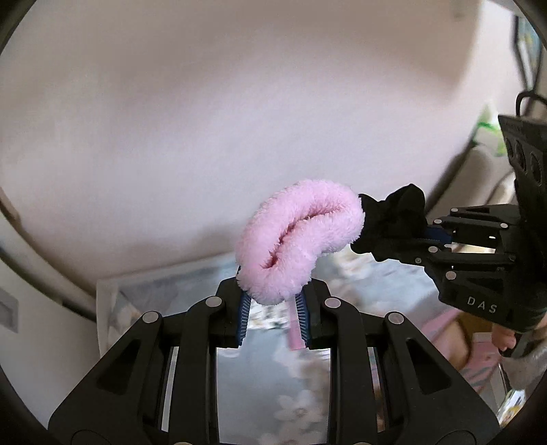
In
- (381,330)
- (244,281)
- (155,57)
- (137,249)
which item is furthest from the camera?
(137,249)

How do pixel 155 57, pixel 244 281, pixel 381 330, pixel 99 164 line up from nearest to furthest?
1. pixel 381 330
2. pixel 244 281
3. pixel 155 57
4. pixel 99 164

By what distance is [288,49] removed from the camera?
24.6cm

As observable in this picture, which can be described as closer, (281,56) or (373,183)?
(281,56)

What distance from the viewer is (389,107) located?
1.152 feet

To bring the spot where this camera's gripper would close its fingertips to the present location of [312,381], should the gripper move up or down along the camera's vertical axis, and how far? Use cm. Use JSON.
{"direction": "down", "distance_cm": 23.6}

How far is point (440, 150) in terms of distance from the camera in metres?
0.468

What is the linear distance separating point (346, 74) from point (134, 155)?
39.6 centimetres

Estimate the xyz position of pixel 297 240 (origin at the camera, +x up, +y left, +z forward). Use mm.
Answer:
(-9, -11, 89)

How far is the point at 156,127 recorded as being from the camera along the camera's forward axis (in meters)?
0.276

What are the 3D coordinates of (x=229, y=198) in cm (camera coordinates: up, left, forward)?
(4.1, 8.6, 41.0)

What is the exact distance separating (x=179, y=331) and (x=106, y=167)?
1.218ft

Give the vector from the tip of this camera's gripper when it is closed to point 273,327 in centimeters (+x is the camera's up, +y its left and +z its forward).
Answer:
(-15.9, -0.2, 21.2)

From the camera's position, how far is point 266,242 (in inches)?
3.50

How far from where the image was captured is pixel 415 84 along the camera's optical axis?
31.7cm

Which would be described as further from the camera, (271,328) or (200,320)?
(271,328)

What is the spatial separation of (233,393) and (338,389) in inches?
12.88

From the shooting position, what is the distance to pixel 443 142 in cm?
44.9

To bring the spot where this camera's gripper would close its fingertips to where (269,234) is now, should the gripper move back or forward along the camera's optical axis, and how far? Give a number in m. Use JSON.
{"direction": "back", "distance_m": 0.041}

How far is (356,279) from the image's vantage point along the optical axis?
405mm

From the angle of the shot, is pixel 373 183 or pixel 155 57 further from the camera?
pixel 373 183

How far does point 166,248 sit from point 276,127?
1.181ft

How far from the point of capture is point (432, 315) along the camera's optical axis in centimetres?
33.4

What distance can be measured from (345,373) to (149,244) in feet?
1.618

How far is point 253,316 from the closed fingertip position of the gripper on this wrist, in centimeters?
26.7

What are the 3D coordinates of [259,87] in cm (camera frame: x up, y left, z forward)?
(20.5, 2.1, 28.2)

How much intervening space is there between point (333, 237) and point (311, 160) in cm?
33.3
